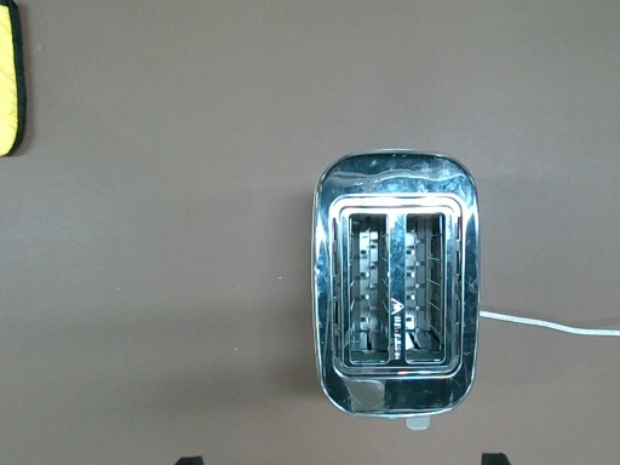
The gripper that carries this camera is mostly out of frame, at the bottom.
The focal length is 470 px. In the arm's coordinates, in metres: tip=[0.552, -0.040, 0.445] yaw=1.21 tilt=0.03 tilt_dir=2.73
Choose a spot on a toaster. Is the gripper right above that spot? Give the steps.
Toaster: pixel (396, 292)
Going straight down, the gripper lands at: (360, 326)
Error right in the picture ≈ 0.034 m
Error up in the picture ≈ 0.035 m
Picture right, in the arm's axes = (cos(yaw), sin(yaw)) = (cos(1.21), sin(1.21)) = (0.353, 0.936)
Picture up, in the arm's axes = (-sin(yaw), cos(yaw)) = (-0.936, 0.353)
Move = error right * picture right + error up * picture up = 0.034 * (0.353, 0.936) + 0.035 * (-0.936, 0.353) = (-0.021, 0.044) m
New position = tip + move = (0.552, -0.040) + (-0.021, 0.044) = (0.531, 0.004) m
Distance to move = sqrt((-0.021)^2 + 0.044^2) = 0.049 m
Lined up (within 0.02 m)? 0.049 >= 0.02, so no
